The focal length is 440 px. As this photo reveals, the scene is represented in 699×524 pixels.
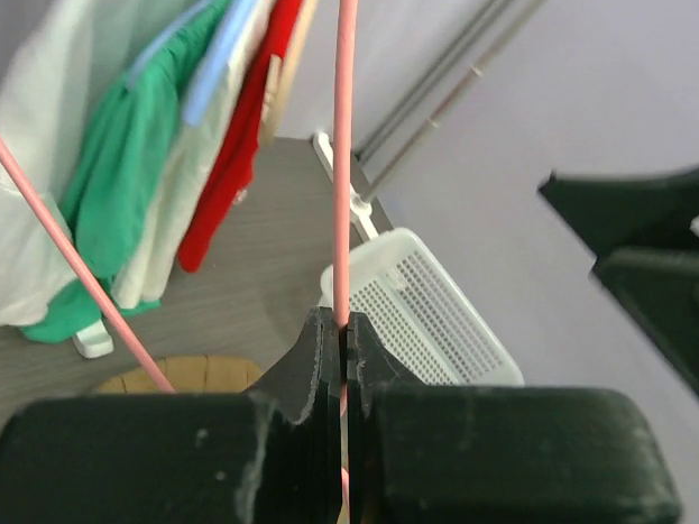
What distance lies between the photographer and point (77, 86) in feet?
0.814

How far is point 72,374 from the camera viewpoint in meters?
0.468

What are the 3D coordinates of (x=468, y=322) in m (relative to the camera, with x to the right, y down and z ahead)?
(0.209, 0.107, 0.774)

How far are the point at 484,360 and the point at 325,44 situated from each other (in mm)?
600

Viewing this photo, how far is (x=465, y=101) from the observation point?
84.5 cm

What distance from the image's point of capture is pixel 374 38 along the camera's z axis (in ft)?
2.450

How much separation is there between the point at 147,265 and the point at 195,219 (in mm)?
80

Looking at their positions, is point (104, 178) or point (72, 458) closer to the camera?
point (72, 458)

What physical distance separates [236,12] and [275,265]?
490mm

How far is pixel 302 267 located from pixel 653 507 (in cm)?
71.4

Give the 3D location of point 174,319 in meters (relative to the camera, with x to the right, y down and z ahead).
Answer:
(-0.225, 0.074, 0.564)

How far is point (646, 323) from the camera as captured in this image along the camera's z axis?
0.171 metres

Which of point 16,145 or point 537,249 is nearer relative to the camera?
point 16,145

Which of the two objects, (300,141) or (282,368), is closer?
(282,368)

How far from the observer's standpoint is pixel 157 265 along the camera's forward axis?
44.6cm

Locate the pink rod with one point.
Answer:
(343, 163)

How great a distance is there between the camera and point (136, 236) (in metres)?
0.346

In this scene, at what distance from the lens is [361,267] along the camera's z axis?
73.7 centimetres
